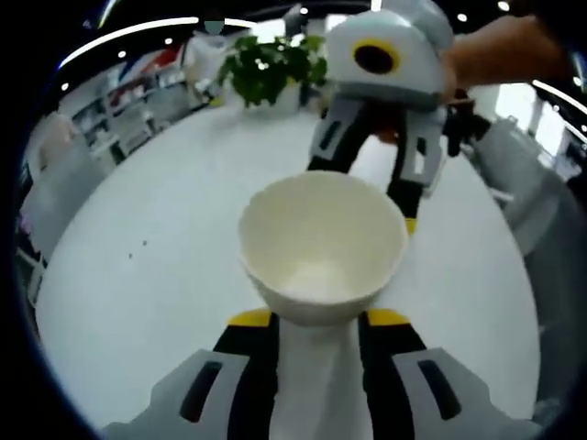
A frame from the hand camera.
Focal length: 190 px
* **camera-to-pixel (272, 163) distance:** 331 mm
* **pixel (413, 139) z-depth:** 112 mm
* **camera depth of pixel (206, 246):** 207 mm
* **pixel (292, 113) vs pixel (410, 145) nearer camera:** pixel (410, 145)
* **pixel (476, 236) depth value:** 213 mm
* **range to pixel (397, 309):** 158 mm
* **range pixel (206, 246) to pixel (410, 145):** 229 mm
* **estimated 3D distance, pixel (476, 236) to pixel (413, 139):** 214 mm
